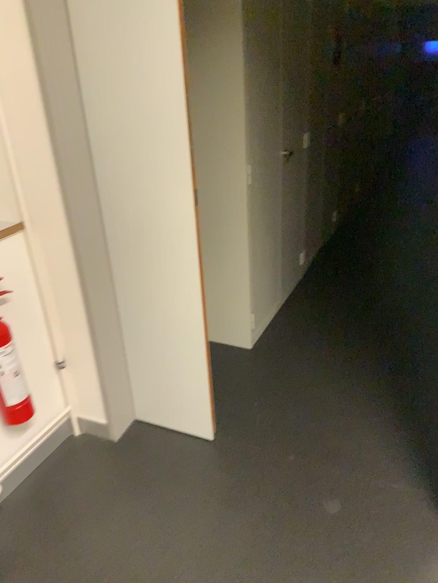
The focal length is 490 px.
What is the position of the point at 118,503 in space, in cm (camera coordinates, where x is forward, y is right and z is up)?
(178, -36, -80)

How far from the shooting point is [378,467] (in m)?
1.86

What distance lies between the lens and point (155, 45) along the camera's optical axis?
1434mm

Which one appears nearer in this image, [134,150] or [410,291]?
[134,150]

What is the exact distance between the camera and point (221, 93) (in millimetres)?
2145

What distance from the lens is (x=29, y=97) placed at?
5.08 ft

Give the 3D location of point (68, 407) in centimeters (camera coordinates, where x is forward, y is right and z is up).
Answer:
(209, -64, -53)

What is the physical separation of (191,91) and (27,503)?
6.03 ft

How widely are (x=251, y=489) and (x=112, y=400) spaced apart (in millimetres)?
671

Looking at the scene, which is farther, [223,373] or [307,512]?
[223,373]

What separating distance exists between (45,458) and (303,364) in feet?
4.25

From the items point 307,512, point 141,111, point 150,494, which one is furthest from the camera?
point 150,494

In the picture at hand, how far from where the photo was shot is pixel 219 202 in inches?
93.7

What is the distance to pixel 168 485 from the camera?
1844 millimetres

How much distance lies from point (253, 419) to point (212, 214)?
101 centimetres

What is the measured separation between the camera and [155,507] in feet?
5.74

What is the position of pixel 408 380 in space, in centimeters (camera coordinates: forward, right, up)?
(234, 92, -46)

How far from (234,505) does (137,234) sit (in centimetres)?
104

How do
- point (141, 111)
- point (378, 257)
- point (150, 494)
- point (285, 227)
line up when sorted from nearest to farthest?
point (141, 111), point (150, 494), point (285, 227), point (378, 257)

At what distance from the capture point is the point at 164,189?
1.64 metres

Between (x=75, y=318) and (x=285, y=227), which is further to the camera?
(x=285, y=227)

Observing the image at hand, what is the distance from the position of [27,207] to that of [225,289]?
1.15 m

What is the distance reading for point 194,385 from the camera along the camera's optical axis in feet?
6.42
